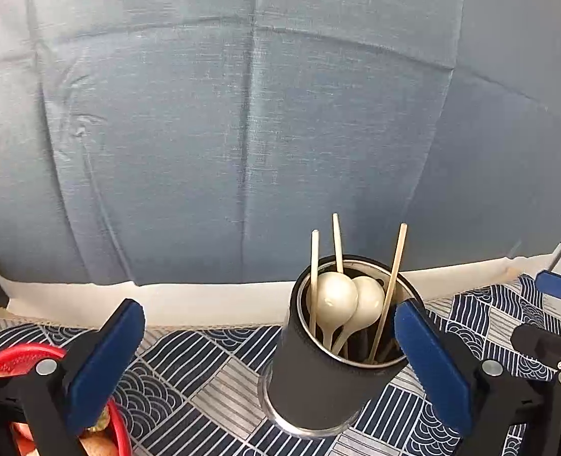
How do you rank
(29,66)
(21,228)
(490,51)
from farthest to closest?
1. (21,228)
2. (490,51)
3. (29,66)

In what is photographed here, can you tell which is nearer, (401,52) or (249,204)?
(401,52)

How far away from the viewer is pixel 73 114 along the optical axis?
222 mm

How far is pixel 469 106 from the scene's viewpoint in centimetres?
28.5

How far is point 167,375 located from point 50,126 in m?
0.281

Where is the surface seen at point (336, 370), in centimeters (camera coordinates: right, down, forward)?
(3.6, 9.0, 18.1)

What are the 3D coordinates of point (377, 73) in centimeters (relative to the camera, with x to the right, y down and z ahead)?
(9.0, -14.0, 25.0)

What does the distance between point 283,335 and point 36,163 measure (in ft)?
0.953

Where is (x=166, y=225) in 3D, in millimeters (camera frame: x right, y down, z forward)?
(-122, -2, 322)

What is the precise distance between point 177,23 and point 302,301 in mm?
232

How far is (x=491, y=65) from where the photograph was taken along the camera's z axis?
25.5 centimetres

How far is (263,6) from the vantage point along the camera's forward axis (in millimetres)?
199

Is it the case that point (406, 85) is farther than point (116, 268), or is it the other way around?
point (116, 268)

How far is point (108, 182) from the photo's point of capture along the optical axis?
0.897 ft

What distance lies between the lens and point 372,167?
1.042 ft

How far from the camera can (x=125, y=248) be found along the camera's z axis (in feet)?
1.093

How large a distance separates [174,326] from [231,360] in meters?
0.082

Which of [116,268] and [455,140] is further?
[116,268]

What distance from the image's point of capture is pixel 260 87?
0.243m

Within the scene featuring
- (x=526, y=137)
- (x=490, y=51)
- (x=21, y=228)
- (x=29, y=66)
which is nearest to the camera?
(x=29, y=66)

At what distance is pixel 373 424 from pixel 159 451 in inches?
8.79

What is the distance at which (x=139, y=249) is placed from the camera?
13.27 inches

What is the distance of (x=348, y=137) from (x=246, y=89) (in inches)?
4.31
